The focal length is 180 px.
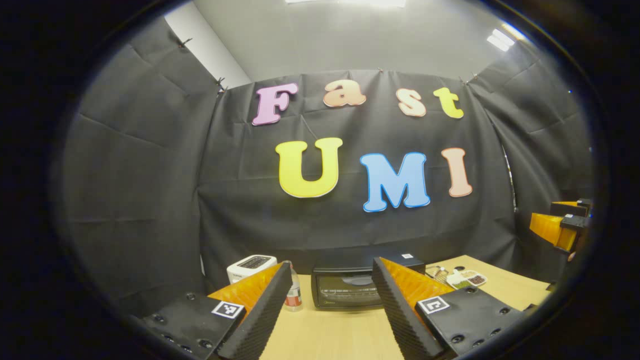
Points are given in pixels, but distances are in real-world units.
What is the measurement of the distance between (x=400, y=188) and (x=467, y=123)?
0.806 m

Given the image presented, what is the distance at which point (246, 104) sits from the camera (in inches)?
43.36

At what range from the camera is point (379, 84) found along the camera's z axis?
102.1cm

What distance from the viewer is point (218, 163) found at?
97.1 centimetres

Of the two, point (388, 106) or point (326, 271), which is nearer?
point (326, 271)

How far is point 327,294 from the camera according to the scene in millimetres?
475

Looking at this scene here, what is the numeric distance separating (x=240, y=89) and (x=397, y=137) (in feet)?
4.026

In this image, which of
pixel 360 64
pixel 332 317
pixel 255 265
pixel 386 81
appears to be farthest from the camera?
pixel 360 64

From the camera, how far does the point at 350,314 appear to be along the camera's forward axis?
44.1cm

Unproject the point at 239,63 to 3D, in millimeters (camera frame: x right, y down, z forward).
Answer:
(-1355, -2192, 2142)

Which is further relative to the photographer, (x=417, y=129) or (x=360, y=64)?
(x=360, y=64)

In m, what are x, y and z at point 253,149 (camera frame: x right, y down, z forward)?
(-0.393, -0.208, 0.999)

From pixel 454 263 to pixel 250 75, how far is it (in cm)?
360.1

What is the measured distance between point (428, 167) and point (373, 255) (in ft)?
2.036

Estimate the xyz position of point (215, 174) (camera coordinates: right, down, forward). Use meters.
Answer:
(-0.629, -0.036, 0.952)

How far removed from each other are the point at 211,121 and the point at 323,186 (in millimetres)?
968

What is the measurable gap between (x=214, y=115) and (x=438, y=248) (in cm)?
173.2

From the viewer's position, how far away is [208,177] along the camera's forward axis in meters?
0.951

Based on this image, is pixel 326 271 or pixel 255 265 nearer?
pixel 326 271

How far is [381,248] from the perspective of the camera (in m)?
0.665

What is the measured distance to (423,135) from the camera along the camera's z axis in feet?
2.962

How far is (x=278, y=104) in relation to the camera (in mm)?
1089

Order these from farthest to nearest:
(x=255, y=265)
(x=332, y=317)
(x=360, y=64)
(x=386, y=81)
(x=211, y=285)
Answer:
1. (x=360, y=64)
2. (x=386, y=81)
3. (x=211, y=285)
4. (x=255, y=265)
5. (x=332, y=317)
